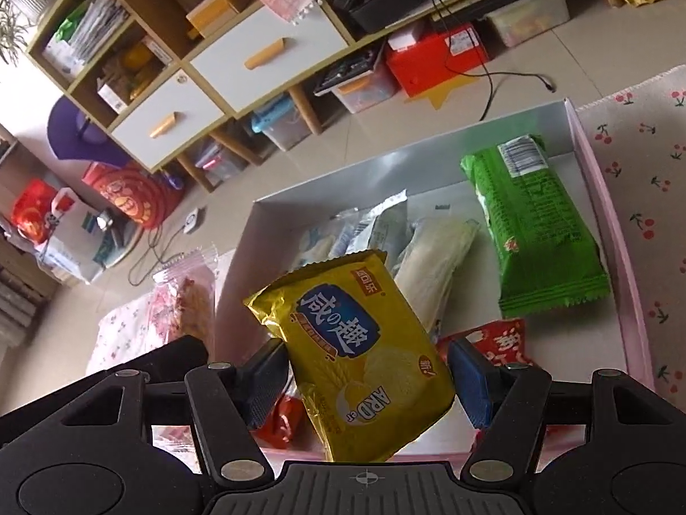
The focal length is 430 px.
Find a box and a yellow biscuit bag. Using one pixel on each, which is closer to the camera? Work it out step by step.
Box: at (576, 340), depth ≈ 19.2 cm
Yellow biscuit bag: at (371, 377), depth ≈ 13.0 cm
Compare the depths: 13.0 < 19.2
Closer to the camera: yellow biscuit bag
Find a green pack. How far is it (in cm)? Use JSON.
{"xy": [548, 256], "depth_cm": 18.5}
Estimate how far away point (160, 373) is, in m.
0.147
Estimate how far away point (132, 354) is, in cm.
41.0
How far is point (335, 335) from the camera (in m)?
0.135
